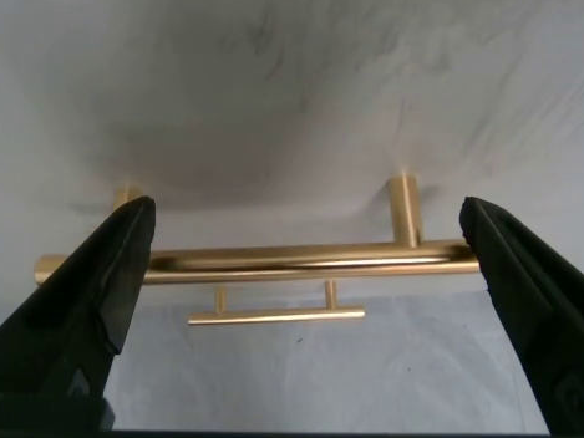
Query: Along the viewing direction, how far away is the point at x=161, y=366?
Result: Roughly 0.519 m.
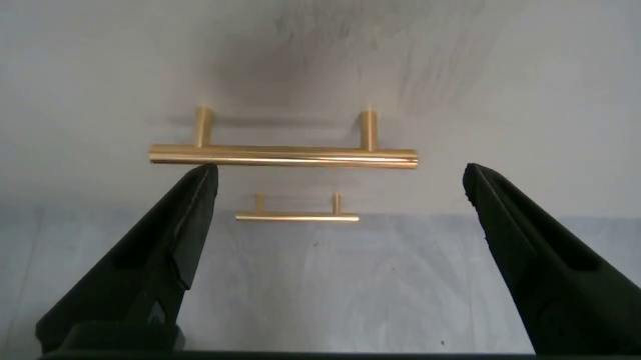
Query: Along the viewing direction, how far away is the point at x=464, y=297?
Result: Roughly 0.593 m.
